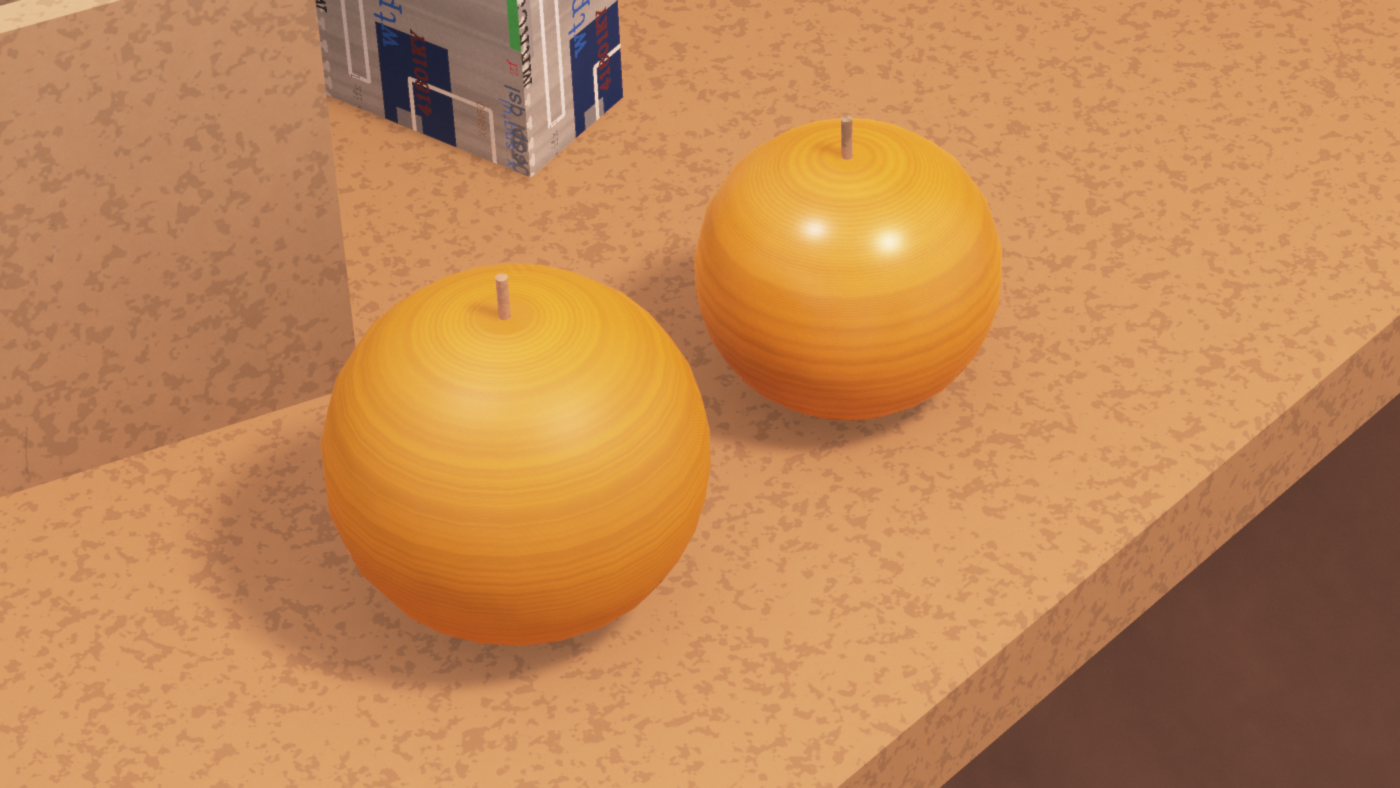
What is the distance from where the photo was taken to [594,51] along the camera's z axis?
967 millimetres

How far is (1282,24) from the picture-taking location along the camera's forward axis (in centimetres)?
100.2

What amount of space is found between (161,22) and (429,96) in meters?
0.151

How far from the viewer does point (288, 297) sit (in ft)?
2.896

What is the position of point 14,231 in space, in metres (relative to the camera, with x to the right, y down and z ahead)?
(-0.145, -0.034, 0.840)

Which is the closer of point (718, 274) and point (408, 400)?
point (408, 400)

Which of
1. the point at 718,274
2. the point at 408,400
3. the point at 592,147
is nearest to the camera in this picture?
the point at 408,400

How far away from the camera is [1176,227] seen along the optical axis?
0.941 meters

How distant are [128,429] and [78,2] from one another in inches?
4.42

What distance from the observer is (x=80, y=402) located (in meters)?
0.875

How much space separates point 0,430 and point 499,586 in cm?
13.7

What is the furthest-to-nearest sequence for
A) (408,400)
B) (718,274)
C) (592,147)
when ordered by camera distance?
(592,147), (718,274), (408,400)

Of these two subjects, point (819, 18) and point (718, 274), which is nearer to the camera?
point (718, 274)

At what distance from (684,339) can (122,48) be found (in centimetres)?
15.9

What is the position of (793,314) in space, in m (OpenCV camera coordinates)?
(0.020, -0.017, 0.853)

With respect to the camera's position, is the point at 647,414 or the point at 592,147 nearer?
the point at 647,414

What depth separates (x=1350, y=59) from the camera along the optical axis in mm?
990

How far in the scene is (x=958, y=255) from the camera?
0.858m

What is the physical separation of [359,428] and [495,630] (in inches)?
1.97

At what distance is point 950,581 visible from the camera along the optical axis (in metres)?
0.851

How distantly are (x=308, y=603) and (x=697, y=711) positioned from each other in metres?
0.091

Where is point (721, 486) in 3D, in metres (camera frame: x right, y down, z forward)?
(0.005, 0.020, 0.876)

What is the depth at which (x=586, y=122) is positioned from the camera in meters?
0.976
